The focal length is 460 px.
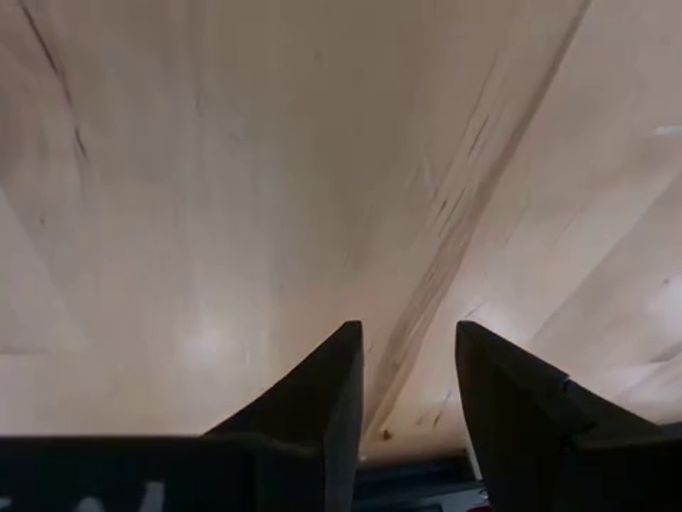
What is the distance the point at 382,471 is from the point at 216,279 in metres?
0.197

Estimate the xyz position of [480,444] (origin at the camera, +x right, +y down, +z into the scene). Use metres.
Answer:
(0.027, 0.037, 0.087)

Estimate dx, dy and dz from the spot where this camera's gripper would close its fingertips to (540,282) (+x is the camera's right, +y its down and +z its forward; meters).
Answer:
(0.040, -0.012, 0.022)

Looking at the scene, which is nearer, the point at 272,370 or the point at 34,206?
the point at 34,206

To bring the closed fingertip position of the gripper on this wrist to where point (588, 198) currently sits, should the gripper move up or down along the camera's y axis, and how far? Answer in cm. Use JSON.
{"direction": "up", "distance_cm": 3.3}

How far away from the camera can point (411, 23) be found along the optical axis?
0.219 feet

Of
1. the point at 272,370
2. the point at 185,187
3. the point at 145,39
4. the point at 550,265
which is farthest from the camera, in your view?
the point at 272,370

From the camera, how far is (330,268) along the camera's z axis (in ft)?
0.359

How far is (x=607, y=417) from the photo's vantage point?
0.060 meters

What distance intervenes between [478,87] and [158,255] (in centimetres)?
7.0

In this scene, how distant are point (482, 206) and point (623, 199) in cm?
3.7

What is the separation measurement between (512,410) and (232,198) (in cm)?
6.2

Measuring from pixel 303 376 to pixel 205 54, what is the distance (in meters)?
0.051

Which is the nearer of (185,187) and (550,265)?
(185,187)

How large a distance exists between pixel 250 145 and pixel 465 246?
0.190ft

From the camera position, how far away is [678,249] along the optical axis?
0.420ft

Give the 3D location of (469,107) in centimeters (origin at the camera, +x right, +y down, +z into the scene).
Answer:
(2.3, -2.6, 8.0)

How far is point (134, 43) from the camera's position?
64mm

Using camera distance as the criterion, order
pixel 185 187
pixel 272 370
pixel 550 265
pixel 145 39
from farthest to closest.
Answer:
pixel 272 370, pixel 550 265, pixel 185 187, pixel 145 39

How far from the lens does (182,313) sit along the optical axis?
0.115 metres

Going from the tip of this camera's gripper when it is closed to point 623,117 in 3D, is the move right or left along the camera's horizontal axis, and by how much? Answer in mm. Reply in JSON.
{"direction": "right", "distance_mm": 37}

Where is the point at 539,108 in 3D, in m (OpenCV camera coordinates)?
(0.036, -0.027, 0.082)

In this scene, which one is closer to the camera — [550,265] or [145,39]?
[145,39]

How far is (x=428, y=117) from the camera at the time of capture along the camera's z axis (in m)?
0.080

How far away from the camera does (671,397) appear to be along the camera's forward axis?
255 millimetres

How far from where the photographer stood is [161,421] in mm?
163

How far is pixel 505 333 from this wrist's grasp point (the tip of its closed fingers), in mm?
58
